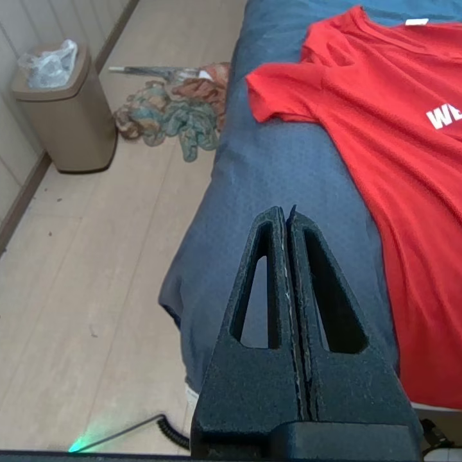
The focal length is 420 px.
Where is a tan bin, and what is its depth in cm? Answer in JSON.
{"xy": [64, 111], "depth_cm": 111.0}
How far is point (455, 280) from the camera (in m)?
0.387
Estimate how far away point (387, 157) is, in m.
0.435
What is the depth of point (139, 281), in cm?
110.4
